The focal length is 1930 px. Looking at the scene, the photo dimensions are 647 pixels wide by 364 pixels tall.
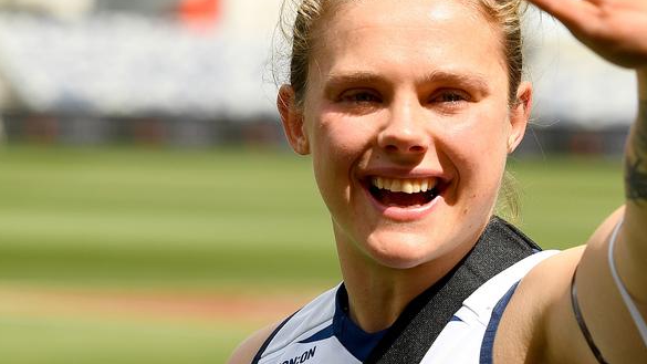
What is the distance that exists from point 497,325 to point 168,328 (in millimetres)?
11317

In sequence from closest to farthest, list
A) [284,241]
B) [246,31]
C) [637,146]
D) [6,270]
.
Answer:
[637,146], [6,270], [284,241], [246,31]

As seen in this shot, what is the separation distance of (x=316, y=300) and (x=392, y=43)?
68 cm

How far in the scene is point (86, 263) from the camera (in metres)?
19.1

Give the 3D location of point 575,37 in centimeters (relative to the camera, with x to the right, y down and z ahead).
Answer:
(29, -17, 218)

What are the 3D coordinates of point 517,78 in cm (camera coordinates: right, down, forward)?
(29, -16, 289)

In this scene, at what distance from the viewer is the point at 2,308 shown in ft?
49.3

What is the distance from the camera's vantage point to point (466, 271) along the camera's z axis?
2786 mm

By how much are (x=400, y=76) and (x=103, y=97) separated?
168ft

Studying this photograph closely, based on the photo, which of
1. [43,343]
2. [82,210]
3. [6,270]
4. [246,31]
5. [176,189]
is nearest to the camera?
[43,343]

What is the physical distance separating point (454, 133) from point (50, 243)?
739 inches

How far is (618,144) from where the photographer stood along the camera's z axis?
43.4 metres

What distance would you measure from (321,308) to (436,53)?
62 cm

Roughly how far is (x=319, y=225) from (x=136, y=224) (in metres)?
2.41

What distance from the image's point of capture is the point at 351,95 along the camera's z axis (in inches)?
109

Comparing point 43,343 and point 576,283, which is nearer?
point 576,283

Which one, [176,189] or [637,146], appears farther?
[176,189]

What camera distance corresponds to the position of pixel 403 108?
2.69 m

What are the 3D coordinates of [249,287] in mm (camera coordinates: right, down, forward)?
(-644, 916, 16865)

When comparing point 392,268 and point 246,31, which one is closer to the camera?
point 392,268

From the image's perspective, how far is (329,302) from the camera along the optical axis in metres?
3.14

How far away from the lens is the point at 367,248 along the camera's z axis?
2.73m

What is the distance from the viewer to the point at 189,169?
38.3 meters
